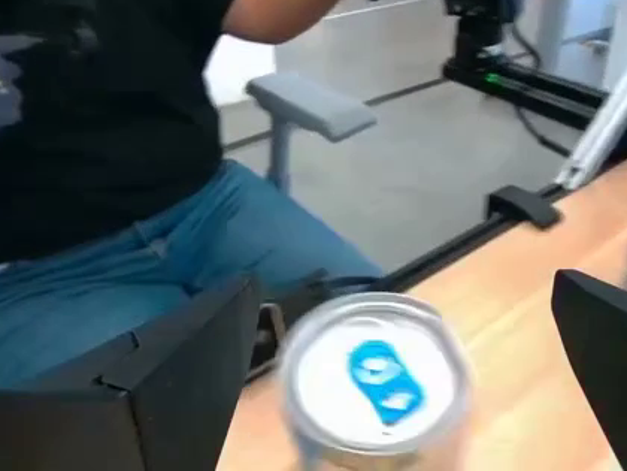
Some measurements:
Question: how far left-right is the can seen at column 372, row 374 relative to the hand
Reply in plain English.
Answer: Relative to the jaws, the side-to-side position of the can seen at column 372, row 374 is 9 millimeters to the left.

Question: Please report the up or down distance, in the wrist camera image, between the gripper's pointing line and the can seen at column 372, row 374. Reply in plain English.
Answer: The vertical component of the can seen at column 372, row 374's offset from the gripper axis, in the wrist image, is 32 millimeters down.

Question: How far forward until the jaws are level with the can seen at column 372, row 374? Reply in plain English.
Answer: Measured along the approach axis, the fingertips are short of the can seen at column 372, row 374 by 10 millimeters.

